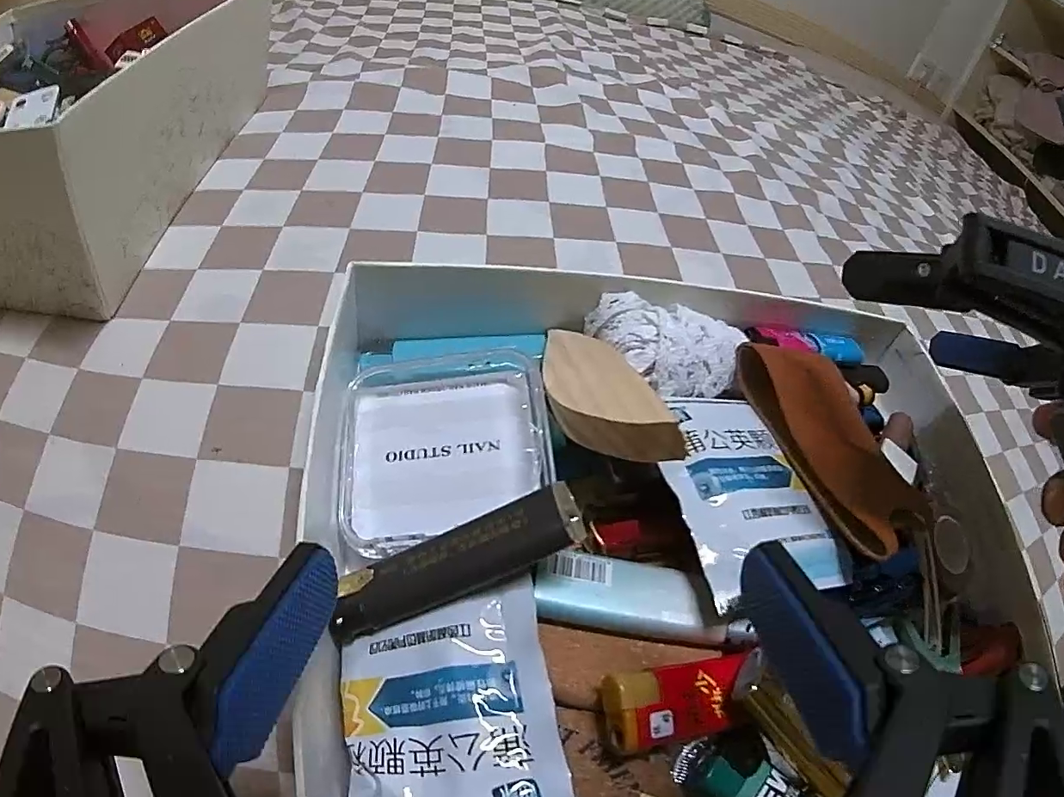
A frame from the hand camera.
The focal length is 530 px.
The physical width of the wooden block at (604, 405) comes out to 3.2 cm.
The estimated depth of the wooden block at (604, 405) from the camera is 16.8 cm.
